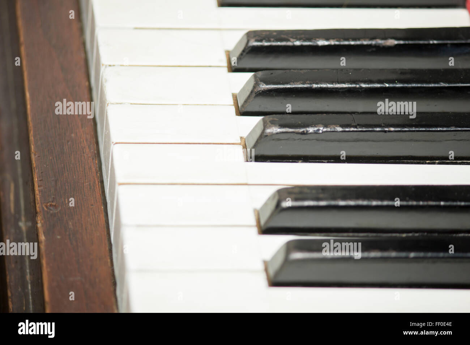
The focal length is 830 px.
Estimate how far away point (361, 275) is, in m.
0.29
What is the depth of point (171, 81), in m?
0.34
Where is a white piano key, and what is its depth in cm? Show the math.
Pixel: (184, 205)
Edges: (116, 205), (252, 207)
Apparent size = √((252 − 116)² + (207 − 205)²) = 136 px
Actual size ≈ 4.9 cm
Depth = focal length × actual size ÷ apparent size = 830 × 4.9 ÷ 136 = 29.9 cm
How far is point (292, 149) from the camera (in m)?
0.32
